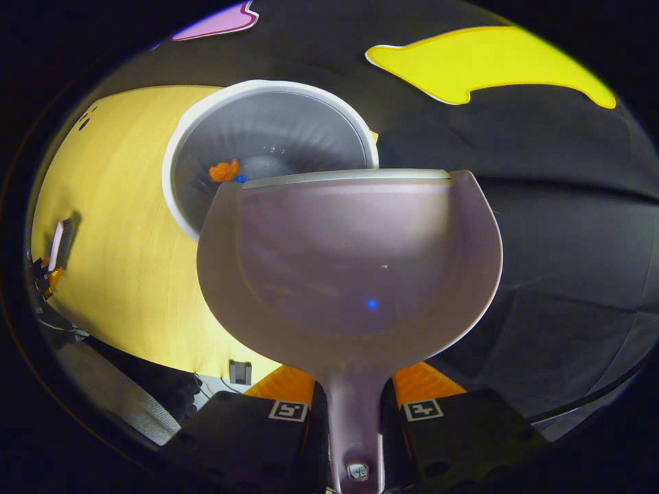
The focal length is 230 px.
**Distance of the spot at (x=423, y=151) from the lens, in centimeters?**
approximately 43.7 cm

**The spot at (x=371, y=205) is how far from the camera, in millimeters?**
approximately 162 mm

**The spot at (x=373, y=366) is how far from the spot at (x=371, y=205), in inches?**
approximately 5.0 in

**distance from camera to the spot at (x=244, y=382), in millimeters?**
approximately 359 mm

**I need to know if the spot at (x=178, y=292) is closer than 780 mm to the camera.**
yes

